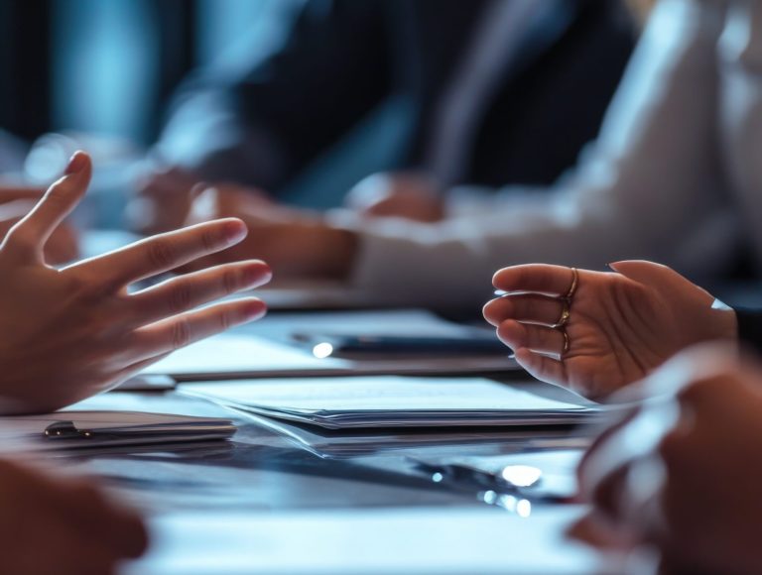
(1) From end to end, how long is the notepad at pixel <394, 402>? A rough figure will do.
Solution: The overall length of the notepad at pixel <394, 402> works out to 293 millimetres.
